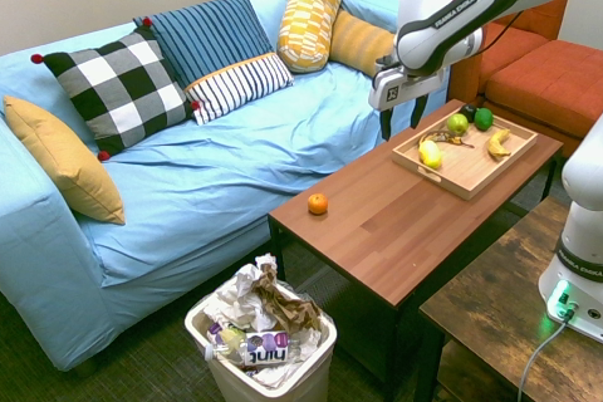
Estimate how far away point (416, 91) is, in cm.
109.4
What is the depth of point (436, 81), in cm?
112.4
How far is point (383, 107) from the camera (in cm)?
104.7
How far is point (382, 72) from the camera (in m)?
1.01
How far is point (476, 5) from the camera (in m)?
0.79
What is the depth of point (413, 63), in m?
0.88
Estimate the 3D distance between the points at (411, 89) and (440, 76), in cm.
8.9
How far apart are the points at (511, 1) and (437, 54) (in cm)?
15.1
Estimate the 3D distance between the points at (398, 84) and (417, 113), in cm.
13.4
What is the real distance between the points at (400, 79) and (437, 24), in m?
0.22
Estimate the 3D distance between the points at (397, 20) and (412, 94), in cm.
17.2
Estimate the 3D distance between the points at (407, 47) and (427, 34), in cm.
4.4
